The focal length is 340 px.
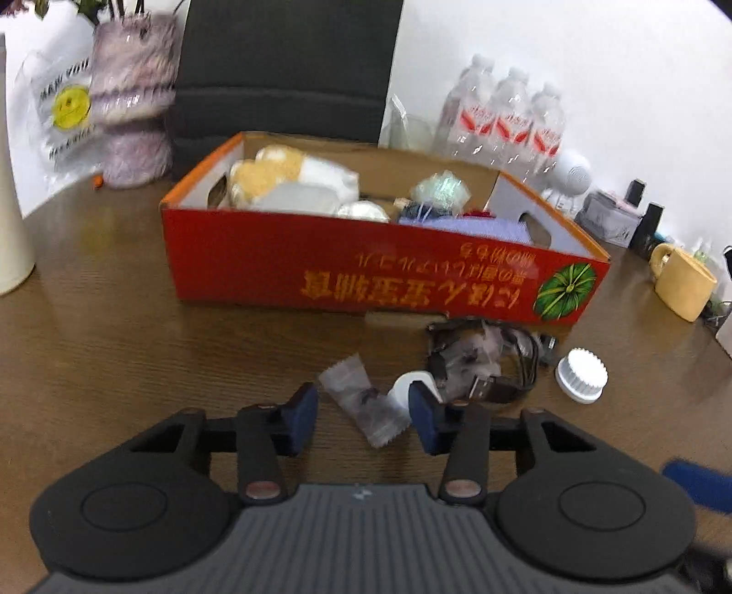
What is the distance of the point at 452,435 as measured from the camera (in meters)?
0.094

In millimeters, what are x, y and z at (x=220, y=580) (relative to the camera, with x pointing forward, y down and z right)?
(35, 41, -21)

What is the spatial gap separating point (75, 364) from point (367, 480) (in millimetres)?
184

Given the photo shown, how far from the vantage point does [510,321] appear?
25.0cm

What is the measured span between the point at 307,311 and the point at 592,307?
29.1 centimetres

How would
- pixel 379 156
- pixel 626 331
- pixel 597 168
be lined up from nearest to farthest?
pixel 626 331, pixel 379 156, pixel 597 168

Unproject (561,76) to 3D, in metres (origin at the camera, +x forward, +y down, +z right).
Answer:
(0.402, -0.385, 0.329)

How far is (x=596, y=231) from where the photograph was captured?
20.80 inches

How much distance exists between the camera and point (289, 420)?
0.314 feet

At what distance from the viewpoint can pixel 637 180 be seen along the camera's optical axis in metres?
0.512

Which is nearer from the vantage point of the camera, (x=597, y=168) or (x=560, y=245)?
(x=560, y=245)

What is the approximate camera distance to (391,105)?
0.443 m

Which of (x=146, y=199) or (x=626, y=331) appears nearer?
(x=626, y=331)

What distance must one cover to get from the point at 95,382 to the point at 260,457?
15.1 cm

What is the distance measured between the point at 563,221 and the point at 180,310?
1.106 ft

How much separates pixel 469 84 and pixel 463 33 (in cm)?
9.0

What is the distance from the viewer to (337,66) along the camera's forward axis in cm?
31.3

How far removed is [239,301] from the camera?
0.700ft

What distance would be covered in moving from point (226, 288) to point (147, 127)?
0.326 meters

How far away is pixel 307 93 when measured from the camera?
13.00 inches

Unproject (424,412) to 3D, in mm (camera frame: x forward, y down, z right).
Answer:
(110, 36, 20)

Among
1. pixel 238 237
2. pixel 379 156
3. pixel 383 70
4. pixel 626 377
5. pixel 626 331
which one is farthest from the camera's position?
pixel 379 156

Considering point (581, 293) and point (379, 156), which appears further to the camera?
point (379, 156)
